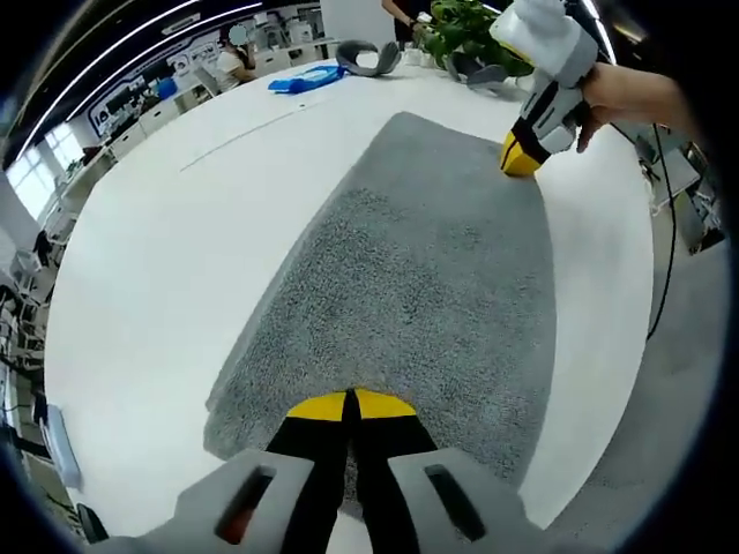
Give the range difference of the spot at (261,105) relative to the spot at (523,199).
~219 mm
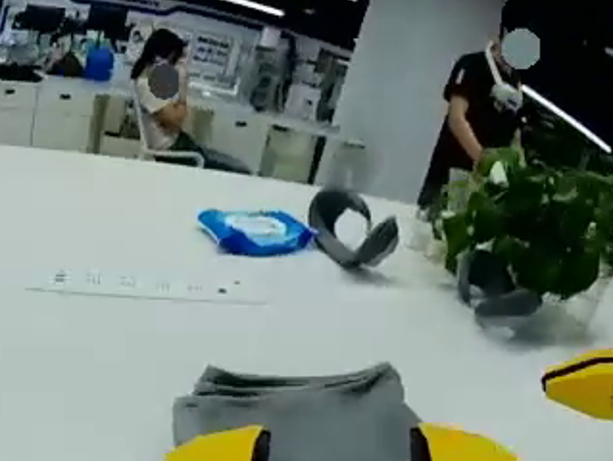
Give the range difference of the spot at (200,47) relative to the spot at (166,248).
~5241 mm
